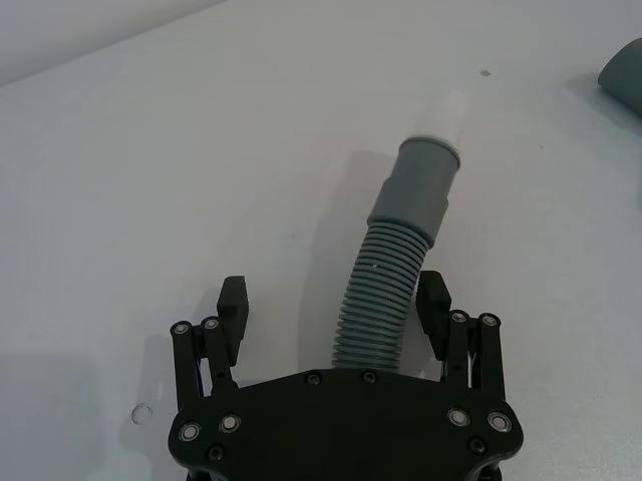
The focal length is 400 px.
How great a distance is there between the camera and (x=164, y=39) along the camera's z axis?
27.8 cm

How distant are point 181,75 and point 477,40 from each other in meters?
0.230

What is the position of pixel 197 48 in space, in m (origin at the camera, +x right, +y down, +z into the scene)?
(-0.086, -0.136, 0.275)

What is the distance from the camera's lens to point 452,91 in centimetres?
27.5

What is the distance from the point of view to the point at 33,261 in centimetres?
18.0

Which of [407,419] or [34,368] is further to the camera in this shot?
[34,368]

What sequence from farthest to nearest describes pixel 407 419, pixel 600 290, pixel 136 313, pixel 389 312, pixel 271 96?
pixel 271 96, pixel 600 290, pixel 136 313, pixel 389 312, pixel 407 419

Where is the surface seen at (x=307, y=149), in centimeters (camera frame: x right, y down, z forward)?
(-0.7, -5.4, 23.3)

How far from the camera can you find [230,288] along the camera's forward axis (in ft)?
0.542

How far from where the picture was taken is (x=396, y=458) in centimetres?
9.2

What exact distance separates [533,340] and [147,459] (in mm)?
174

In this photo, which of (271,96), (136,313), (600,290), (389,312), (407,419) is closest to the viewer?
(407,419)

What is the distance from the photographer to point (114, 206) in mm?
200

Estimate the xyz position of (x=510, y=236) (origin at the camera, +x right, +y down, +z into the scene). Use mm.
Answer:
(104, -3, 216)

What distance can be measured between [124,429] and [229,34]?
262 mm

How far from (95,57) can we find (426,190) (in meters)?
0.250

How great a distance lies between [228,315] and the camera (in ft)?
0.511

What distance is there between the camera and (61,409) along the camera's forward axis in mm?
151

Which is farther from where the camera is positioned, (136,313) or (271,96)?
(271,96)

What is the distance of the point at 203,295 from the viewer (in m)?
0.180

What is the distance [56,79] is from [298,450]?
0.269 m

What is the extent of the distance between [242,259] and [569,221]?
0.186 meters

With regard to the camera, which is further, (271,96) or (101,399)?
(271,96)
